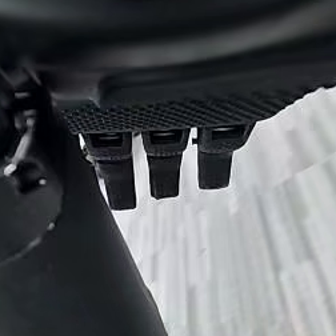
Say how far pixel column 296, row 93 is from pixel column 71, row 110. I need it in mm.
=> about 37 mm
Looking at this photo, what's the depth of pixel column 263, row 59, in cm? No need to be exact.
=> about 6 cm
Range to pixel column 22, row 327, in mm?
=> about 64 mm
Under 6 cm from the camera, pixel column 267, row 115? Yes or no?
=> no
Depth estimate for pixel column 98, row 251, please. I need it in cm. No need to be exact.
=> about 7 cm
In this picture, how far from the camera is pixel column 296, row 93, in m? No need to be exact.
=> about 0.07 m
